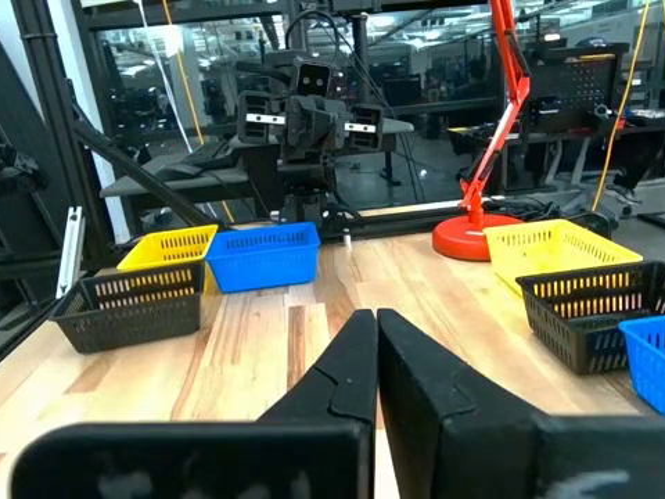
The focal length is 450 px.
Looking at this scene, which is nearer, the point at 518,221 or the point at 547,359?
the point at 547,359

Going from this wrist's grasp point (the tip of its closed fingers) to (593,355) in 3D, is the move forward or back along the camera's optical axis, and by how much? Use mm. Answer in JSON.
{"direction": "forward", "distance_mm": 260}

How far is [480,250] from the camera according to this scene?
2.074 ft

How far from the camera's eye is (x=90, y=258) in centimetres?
73.7

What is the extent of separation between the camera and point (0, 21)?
233.3 cm

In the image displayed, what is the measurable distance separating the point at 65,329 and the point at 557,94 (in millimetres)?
2358

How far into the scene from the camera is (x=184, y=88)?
3257mm

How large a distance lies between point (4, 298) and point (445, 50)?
3.309 metres

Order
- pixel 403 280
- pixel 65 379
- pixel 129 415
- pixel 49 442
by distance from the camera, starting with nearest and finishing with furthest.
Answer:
1. pixel 49 442
2. pixel 129 415
3. pixel 65 379
4. pixel 403 280

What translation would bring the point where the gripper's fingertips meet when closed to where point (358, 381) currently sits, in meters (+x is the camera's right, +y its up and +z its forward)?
(-0.007, -0.001, -0.040)

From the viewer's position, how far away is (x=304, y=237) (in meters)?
0.678

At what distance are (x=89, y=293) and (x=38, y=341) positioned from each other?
0.079m

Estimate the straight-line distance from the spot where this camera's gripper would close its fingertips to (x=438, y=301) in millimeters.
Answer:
440

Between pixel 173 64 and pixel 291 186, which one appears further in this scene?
pixel 173 64

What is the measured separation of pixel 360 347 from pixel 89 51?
3.640m

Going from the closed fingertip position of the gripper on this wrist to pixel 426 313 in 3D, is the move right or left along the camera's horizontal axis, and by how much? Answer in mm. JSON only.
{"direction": "right", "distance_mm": 93}

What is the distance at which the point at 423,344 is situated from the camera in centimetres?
8.4

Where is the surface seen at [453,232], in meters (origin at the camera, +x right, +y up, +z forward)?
(0.182, 0.026, 0.680)

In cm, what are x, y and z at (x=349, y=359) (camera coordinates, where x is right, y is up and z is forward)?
(0.3, -1.9, 7.7)

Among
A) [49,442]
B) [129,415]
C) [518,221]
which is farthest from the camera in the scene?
[518,221]

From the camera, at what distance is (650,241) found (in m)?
2.971

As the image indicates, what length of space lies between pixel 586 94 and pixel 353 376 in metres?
2.614

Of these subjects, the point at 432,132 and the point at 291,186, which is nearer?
the point at 291,186

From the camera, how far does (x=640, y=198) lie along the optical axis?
348.1cm

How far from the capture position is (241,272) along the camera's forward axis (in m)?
0.587

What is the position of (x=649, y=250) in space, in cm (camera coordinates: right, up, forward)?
(201.8, -0.5, 285.3)

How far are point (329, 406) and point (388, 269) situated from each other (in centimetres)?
57.9
